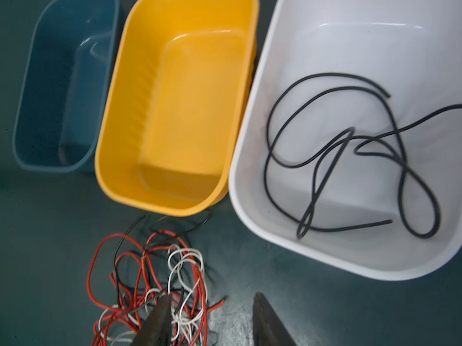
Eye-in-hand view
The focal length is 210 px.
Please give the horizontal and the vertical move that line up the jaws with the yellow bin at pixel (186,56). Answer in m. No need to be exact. left by 0.03, then up by 0.11
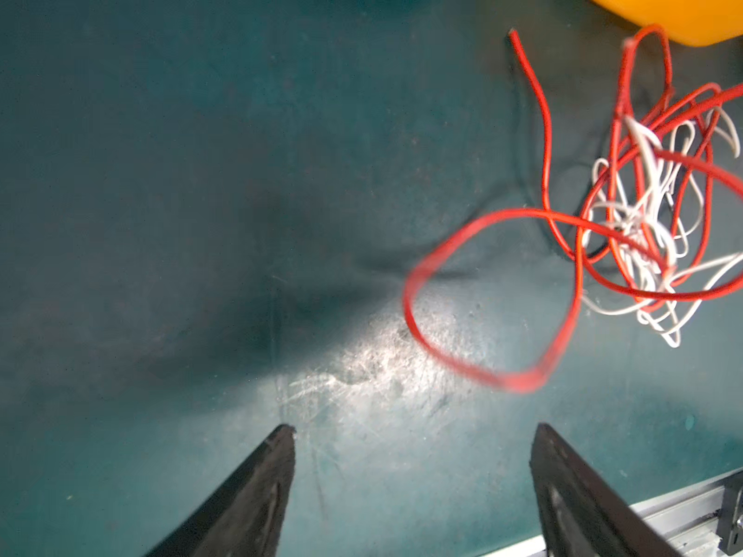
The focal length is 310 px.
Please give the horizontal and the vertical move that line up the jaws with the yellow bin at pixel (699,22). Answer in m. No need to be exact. right by 0.14, then up by 0.12
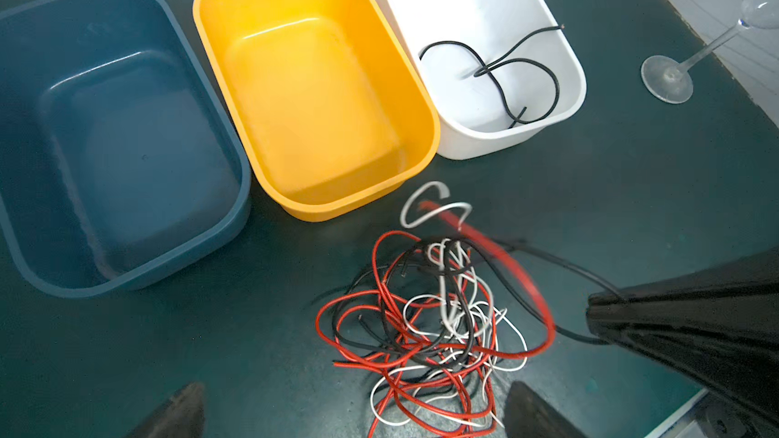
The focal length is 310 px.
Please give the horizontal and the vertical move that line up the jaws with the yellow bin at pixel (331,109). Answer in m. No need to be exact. left by 0.02, then up by 0.05
